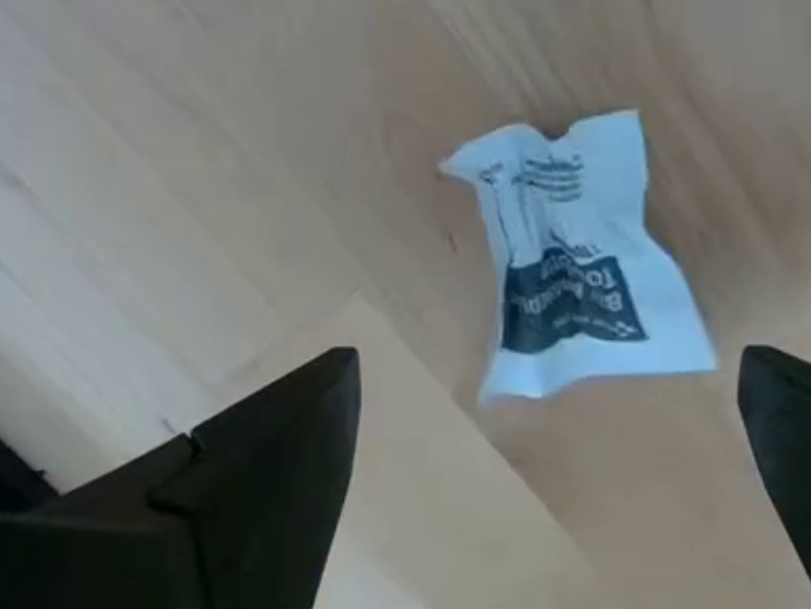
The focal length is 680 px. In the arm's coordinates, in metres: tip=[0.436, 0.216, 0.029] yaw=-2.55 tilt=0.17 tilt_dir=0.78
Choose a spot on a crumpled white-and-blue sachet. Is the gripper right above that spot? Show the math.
Crumpled white-and-blue sachet: at (574, 265)
Going straight down, the gripper lands at: (555, 315)
Offset right in the picture ≈ 0.003 m
Offset up in the picture ≈ 0.010 m
Picture right, in the arm's axes = (cos(yaw), sin(yaw)) = (cos(-2.55), sin(-2.55)) = (-0.830, -0.558)
Picture up, in the arm's axes = (-sin(yaw), cos(yaw)) = (0.558, -0.830)
Move = offset right × picture right + offset up × picture up = 0.003 × (-0.830, -0.558) + 0.010 × (0.558, -0.830) = (0.003, -0.010) m
Target = tip + move = (0.436, 0.216) + (0.003, -0.010) = (0.439, 0.206) m
Distance to move = √(0.003² + (-0.010)²) = 0.010 m
Lined up (within 0.02 m)? 0.010 < 0.02, so yes
